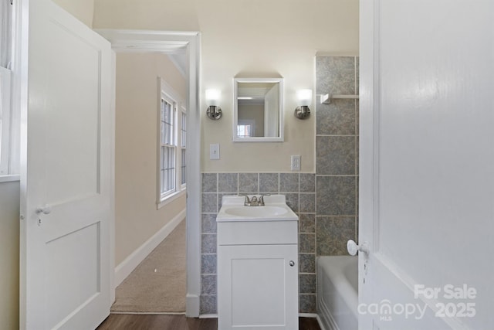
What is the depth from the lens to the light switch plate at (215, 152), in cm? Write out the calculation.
Opposite edges: (214, 143), (214, 159)
Real size across the line of sight ≈ 13.0 cm
Apparent size = 159 - 143 = 16 px
Focal length ≈ 250 px
Depth = focal length * real size / apparent size = 250 * 13.0 / 16 = 203.1 cm
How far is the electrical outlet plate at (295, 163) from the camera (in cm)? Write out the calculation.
Opposite edges: (295, 155), (295, 170)
Real size across the line of sight ≈ 12.6 cm
Apparent size = 170 - 155 = 15 px
Depth = focal length * real size / apparent size = 250 * 12.6 / 15 = 210.0 cm
